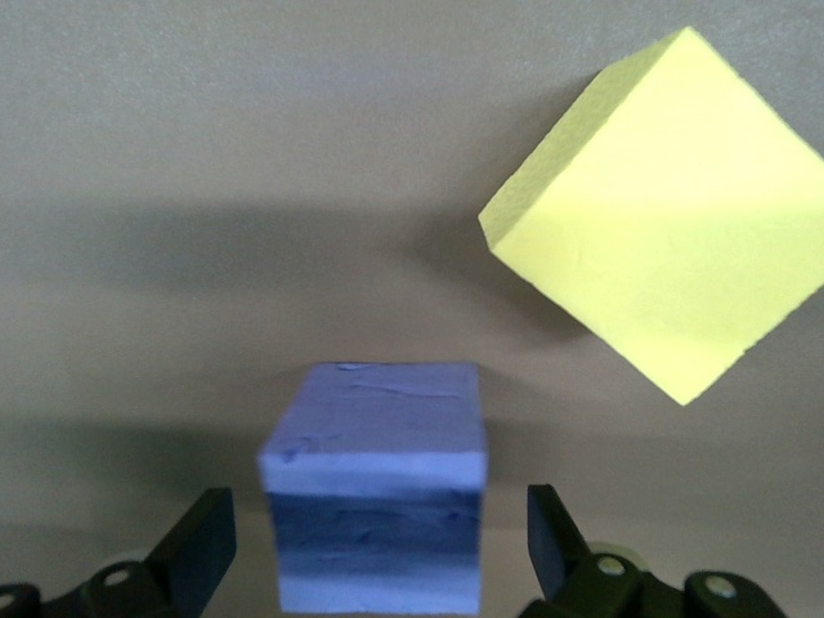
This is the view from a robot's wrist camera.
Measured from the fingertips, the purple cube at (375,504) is 34 mm away.
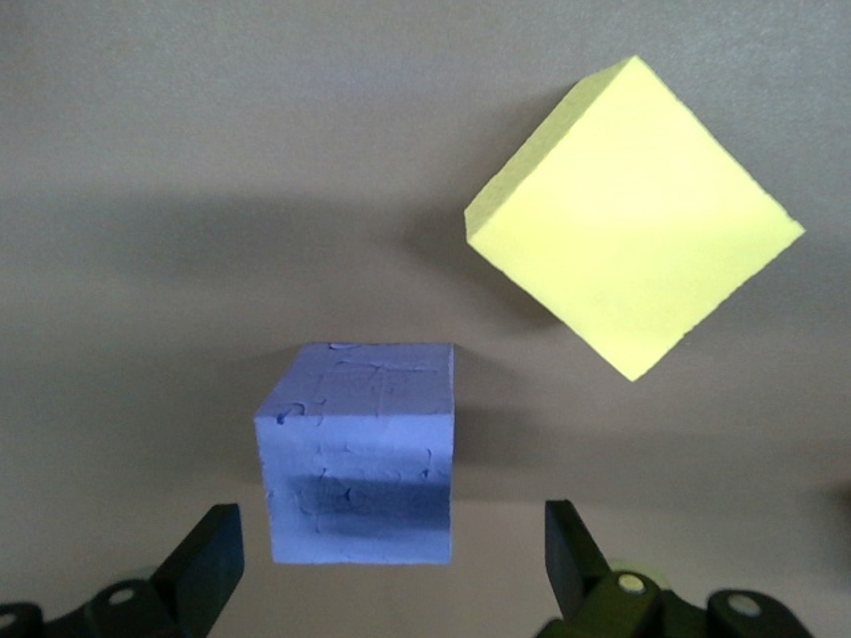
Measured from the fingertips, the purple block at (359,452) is 26 mm away.
